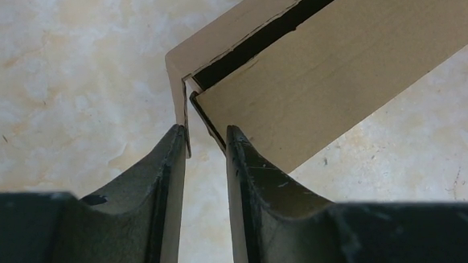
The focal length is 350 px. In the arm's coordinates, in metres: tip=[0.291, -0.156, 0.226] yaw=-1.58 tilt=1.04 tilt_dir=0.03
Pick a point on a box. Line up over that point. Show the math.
Box: pixel (326, 43)
Going straight down, the gripper lands at: (208, 137)
Offset right in the image: about 0.060 m
Offset up in the image: about 0.046 m
Image right, in the arm's axes = (cos(yaw), sin(yaw)) = (cos(-1.58), sin(-1.58)) = (-0.009, -1.000)
Image up, in the arm's axes = (-sin(yaw), cos(yaw)) = (1.000, -0.009)
Move = offset right * image right + offset up * image up = 0.060 * (-0.009, -1.000) + 0.046 * (1.000, -0.009) = (0.045, -0.060) m
Goal = tip + move = (0.291, -0.156) + (0.045, -0.060) = (0.336, -0.216) m
Length of the move = sqrt(0.045^2 + (-0.060)^2) = 0.075 m
Already lined up (within 0.02 m)? 0.075 >= 0.02, so no
